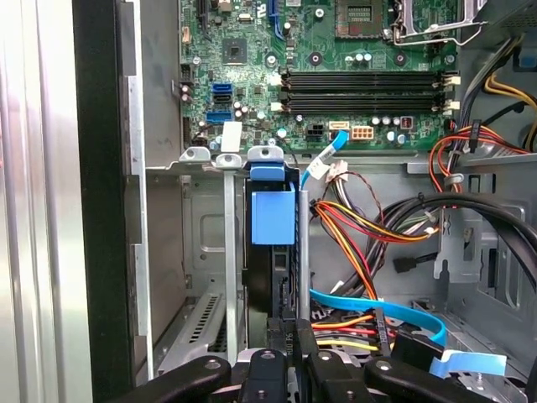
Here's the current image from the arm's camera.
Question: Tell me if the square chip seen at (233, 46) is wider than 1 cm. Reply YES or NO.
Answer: YES

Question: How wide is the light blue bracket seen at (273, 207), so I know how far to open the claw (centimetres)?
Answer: Best guess: 2.1 cm.

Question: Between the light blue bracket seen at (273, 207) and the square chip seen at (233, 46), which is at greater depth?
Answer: That's the square chip.

